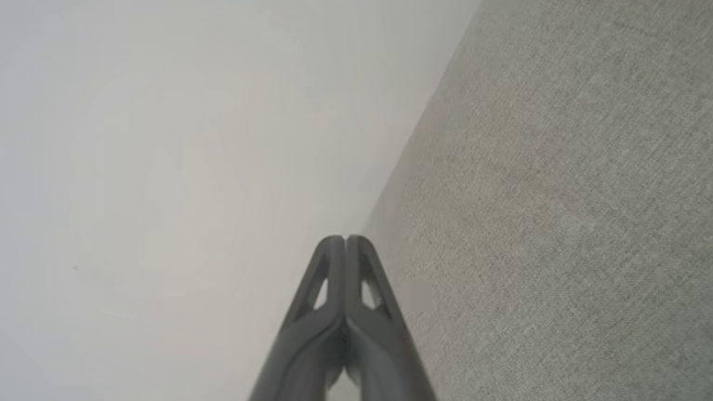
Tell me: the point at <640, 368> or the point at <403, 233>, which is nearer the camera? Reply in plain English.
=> That would be the point at <640, 368>.
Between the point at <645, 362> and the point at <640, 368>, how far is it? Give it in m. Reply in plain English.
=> Roughly 0.003 metres.
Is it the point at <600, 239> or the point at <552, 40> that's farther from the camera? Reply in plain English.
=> The point at <552, 40> is the more distant one.
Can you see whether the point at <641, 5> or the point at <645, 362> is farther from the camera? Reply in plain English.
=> The point at <641, 5>.
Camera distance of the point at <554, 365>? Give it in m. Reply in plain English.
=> About 0.188 metres from the camera.
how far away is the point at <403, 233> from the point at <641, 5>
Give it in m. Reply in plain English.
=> Roughly 0.211 metres in a straight line.
